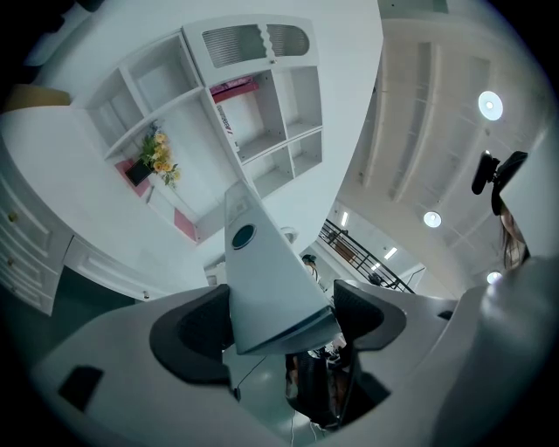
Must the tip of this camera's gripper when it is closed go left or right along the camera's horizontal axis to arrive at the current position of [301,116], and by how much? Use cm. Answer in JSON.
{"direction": "right", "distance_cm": 16.8}

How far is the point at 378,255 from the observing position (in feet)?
17.165

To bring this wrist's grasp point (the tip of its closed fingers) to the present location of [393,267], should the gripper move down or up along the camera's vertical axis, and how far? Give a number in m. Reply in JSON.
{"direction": "down", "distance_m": 2.126}

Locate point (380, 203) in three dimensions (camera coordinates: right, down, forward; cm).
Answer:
(439.6, -76.9, 498.3)

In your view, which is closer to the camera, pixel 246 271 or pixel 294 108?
pixel 246 271

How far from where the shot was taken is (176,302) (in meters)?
0.060

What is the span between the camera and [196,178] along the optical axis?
0.816 m

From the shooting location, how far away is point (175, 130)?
56.3 centimetres

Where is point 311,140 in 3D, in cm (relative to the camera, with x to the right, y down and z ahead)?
(26.1, -68.6, 99.7)

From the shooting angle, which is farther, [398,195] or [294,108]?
[398,195]

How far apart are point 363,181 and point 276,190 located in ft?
18.867

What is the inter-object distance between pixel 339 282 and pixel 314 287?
27 millimetres

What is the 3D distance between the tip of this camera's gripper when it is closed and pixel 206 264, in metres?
1.522

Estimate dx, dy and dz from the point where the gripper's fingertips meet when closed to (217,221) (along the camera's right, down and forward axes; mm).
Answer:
(-477, -53, 814)

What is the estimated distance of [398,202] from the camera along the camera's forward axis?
14.891ft

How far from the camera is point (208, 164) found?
810 millimetres

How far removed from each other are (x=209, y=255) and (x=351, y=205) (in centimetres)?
594.7

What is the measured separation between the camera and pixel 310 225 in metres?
2.236

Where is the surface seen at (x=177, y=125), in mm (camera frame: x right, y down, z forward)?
(-597, -561, 551)

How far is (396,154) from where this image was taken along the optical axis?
3.559 m

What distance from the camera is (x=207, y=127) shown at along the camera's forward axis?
66.4 centimetres

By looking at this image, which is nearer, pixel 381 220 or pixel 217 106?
pixel 217 106

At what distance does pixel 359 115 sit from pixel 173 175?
7.080 ft

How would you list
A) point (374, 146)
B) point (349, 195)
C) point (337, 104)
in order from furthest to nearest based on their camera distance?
1. point (349, 195)
2. point (374, 146)
3. point (337, 104)

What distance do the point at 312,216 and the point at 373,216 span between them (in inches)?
184.13

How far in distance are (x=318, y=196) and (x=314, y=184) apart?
0.282 metres

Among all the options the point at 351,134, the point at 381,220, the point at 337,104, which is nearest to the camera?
the point at 337,104
